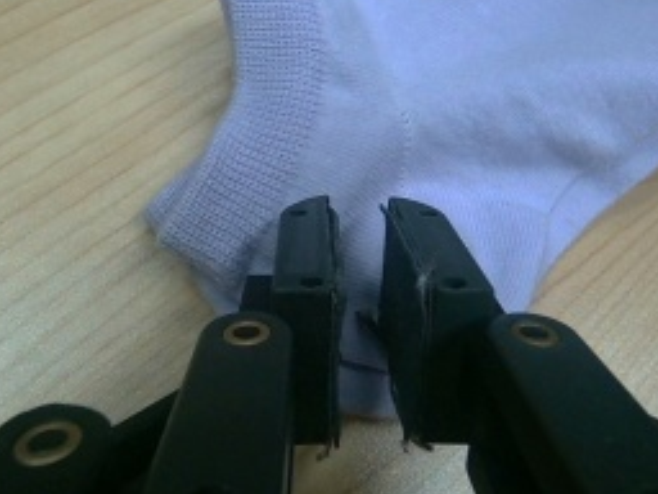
- Quick one: how much further out is pixel (x=19, y=16) than pixel (x=286, y=135)? Tell me briefly.
- Something like 3.0 centimeters.
- Need depth of pixel (x=93, y=384) from the camera. Tell me briefly.
- Approximately 10.0 centimeters.
- I'm checking: pixel (x=255, y=127) further than 7 centimeters from the camera?
- yes
- So which is further, pixel (x=505, y=34) or pixel (x=42, y=145)? Tell me briefly.
- That would be pixel (x=505, y=34).
- How far does the camera sit from pixel (x=505, y=147)? Tell me briefly.
- I'd estimate 11.6 centimeters.
